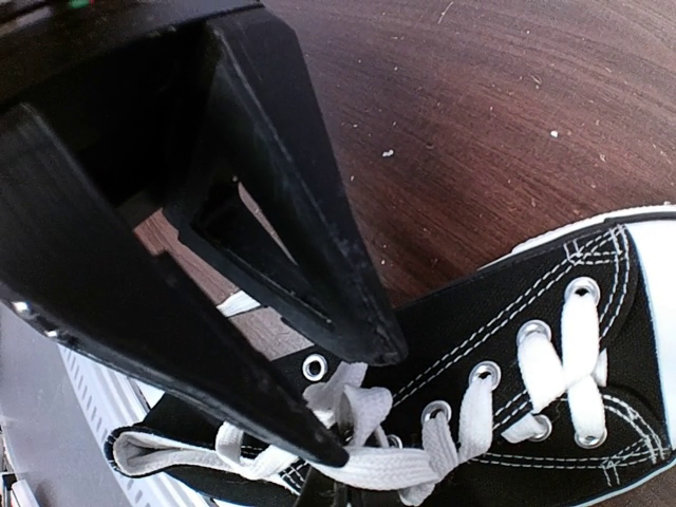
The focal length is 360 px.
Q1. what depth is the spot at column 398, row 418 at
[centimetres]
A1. Close to 9.5 centimetres.

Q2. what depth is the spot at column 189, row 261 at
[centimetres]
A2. Close to 19.7 centimetres.

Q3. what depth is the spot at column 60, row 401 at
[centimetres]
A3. Close to 24.7 centimetres.

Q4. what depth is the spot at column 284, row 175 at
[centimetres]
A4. Close to 6.1 centimetres.

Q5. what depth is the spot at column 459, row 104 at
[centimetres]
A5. Close to 14.3 centimetres.

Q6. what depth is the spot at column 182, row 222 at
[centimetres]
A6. Close to 9.5 centimetres.

